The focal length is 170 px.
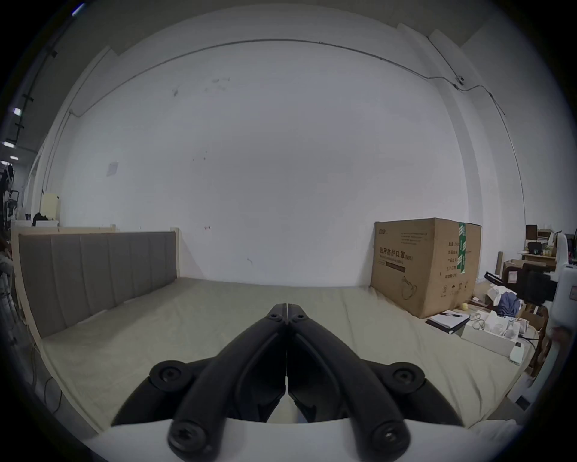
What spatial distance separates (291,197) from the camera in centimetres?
119.2

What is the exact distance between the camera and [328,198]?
3.942 feet

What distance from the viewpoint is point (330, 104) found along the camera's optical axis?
1.195 meters

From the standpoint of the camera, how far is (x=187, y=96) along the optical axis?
3.752ft

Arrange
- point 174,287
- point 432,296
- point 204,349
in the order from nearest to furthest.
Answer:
point 204,349
point 432,296
point 174,287

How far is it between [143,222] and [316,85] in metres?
1.999

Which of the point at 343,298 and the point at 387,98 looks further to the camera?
the point at 387,98

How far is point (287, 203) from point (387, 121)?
1.261 metres

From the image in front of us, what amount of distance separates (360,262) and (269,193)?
856mm

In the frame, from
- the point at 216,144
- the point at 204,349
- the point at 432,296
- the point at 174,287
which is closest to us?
the point at 204,349

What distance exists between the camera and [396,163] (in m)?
1.218

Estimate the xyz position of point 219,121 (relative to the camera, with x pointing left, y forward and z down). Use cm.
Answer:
(58.5, 116.4, -92.3)

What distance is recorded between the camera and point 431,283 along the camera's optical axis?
0.601 m

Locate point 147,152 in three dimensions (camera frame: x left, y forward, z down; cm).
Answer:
(134.1, 113.1, -75.5)

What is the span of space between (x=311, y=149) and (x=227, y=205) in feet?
2.460

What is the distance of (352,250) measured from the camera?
3.976ft

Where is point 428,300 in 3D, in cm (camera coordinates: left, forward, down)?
(-67.4, 60.3, 33.1)

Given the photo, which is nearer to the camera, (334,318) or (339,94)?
(334,318)

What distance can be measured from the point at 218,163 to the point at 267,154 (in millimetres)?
375

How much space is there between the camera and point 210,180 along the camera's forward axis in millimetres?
1167

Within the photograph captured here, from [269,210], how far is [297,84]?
1.226 metres

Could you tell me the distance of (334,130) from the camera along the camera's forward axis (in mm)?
1199

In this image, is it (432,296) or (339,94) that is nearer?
(432,296)
